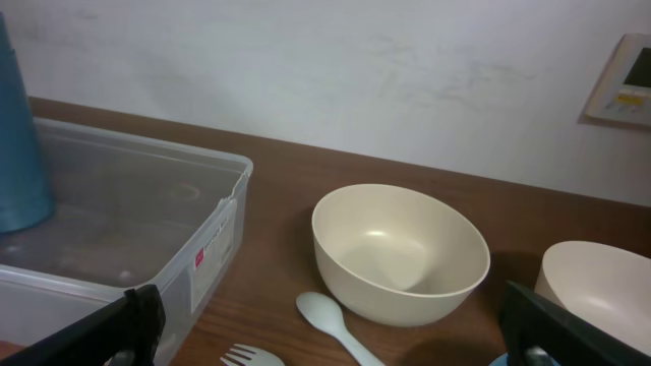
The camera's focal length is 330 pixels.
<question>To center the spoon at (x=319, y=309) on the gripper's axis, what sideways and vertical motion is required in cm?</question>
<answer>left 0.3 / down 15.4</answer>
<question>If I wanted my jaws lined up with the blue cup at (x=25, y=197), how far would I slide sideways in cm?</question>
<answer>left 30.6</answer>
<question>I need the distance from the fingertips to the container at (x=143, y=228). [cm] Digits only.</question>
<answer>33.7</answer>
<question>How far ahead of your fingertips is the cream bowl at (x=403, y=255), counting only the way the gripper faces in cm? Digits only.</question>
<answer>23.8</answer>
<question>For alignment with the cream bowl at (x=403, y=255), is a left correction of the hand required? Return a boolean.</question>
<answer>False</answer>
<question>How far from the camera would you say the spoon at (x=319, y=309) is in cm? Digits only.</question>
<answer>29.2</answer>
